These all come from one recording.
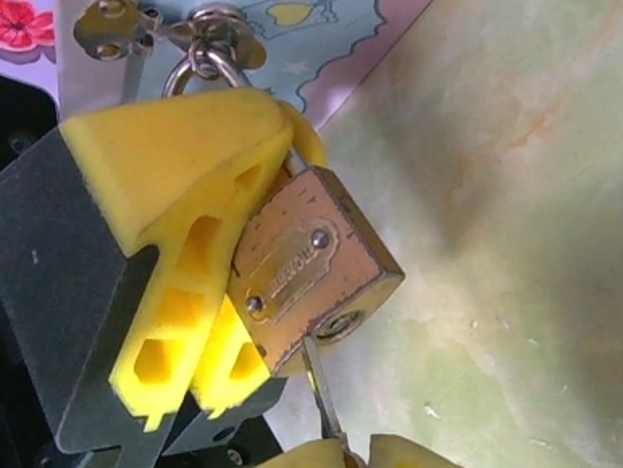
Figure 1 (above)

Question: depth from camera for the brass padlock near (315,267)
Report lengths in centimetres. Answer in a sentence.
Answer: Measured from the camera, the brass padlock near (315,267) is 10.9 cm away.

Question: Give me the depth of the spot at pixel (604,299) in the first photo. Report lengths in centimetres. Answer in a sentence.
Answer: The camera's distance to the spot at pixel (604,299) in the first photo comes out to 8.9 cm.

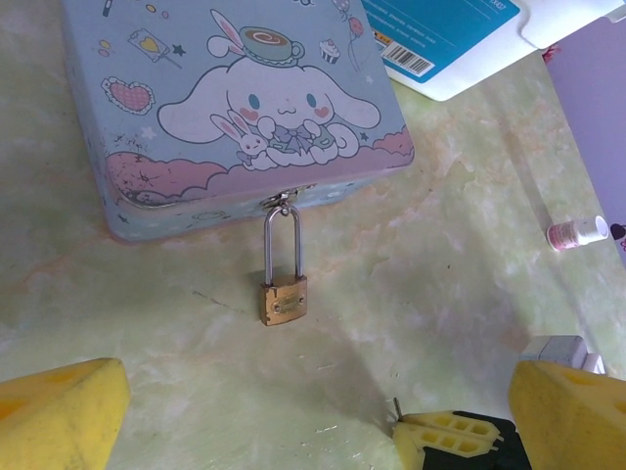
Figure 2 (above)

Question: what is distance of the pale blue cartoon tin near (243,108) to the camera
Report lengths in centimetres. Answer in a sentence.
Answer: Measured from the camera, the pale blue cartoon tin near (243,108) is 18.6 cm away.

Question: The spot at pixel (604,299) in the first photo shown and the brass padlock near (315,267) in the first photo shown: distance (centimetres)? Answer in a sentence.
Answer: The brass padlock near (315,267) in the first photo shown lies at a distance from the spot at pixel (604,299) in the first photo shown of about 4.7 cm.

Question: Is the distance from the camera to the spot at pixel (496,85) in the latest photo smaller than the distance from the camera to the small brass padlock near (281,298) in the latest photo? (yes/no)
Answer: No

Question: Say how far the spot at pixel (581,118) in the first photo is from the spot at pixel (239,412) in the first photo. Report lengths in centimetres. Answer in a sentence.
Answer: The distance from the spot at pixel (581,118) in the first photo to the spot at pixel (239,412) in the first photo is 9.5 cm.

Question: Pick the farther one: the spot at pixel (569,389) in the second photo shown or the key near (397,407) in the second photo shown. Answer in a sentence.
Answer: Comparing how far the spot at pixel (569,389) in the second photo shown and the key near (397,407) in the second photo shown are from the camera, the farther is the key near (397,407) in the second photo shown.

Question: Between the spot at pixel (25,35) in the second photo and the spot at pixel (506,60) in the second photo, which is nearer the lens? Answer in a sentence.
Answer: Comparing the spot at pixel (506,60) in the second photo and the spot at pixel (25,35) in the second photo, the smaller distance from the camera belongs to the spot at pixel (25,35) in the second photo.

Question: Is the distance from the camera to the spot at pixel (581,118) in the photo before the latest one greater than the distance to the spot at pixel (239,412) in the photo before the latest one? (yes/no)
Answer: No

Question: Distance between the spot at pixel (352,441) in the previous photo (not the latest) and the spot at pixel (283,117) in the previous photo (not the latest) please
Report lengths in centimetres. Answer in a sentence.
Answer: Going straight from the spot at pixel (352,441) in the previous photo (not the latest) to the spot at pixel (283,117) in the previous photo (not the latest) covers 10.0 cm.

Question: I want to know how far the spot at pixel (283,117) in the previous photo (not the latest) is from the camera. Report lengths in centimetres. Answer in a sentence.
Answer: The z-distance from the camera to the spot at pixel (283,117) in the previous photo (not the latest) is 11.9 cm.

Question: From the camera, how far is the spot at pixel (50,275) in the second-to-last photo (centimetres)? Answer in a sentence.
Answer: The distance between the lens and the spot at pixel (50,275) in the second-to-last photo is 11.3 cm.

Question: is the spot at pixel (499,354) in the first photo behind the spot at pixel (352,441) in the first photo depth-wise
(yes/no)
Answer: No

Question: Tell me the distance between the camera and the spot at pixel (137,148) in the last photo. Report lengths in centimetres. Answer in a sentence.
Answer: Along the camera's viewing axis, the spot at pixel (137,148) in the last photo is 15.5 cm out.

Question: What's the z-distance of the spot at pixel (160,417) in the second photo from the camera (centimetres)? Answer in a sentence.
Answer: The spot at pixel (160,417) in the second photo sits 19.9 cm from the camera.

